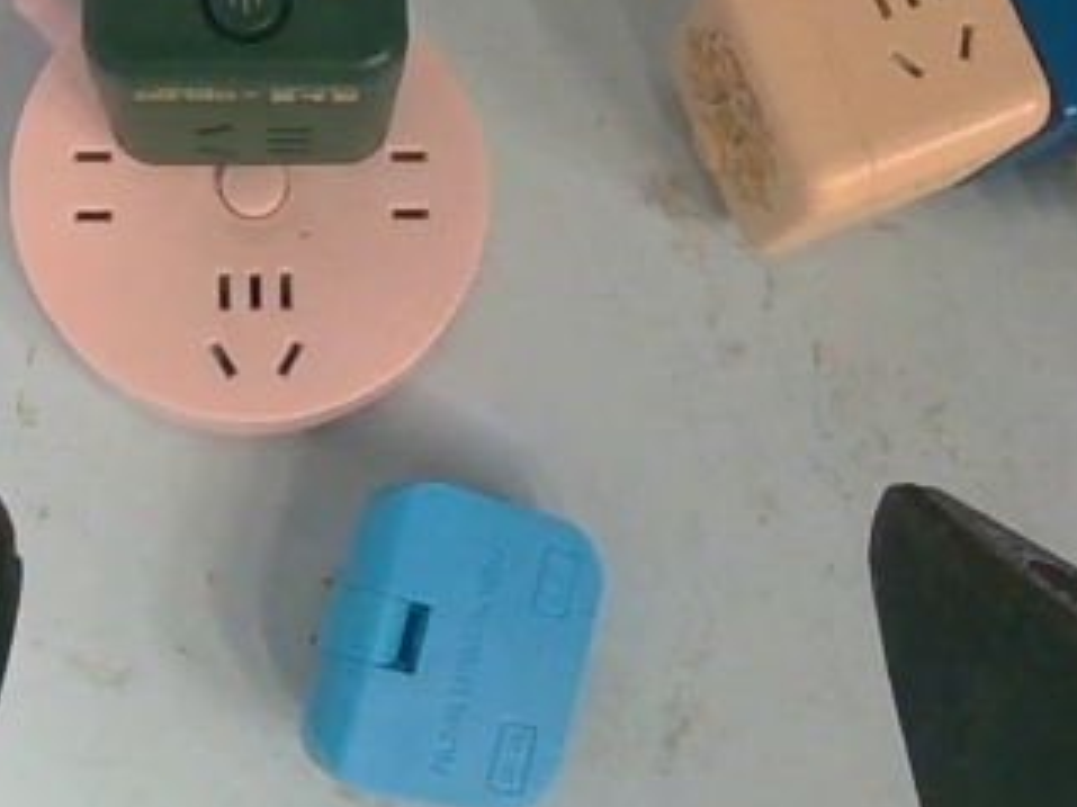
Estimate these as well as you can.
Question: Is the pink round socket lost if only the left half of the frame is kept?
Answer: no

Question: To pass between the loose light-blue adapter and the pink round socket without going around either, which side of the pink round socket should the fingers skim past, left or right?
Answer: right

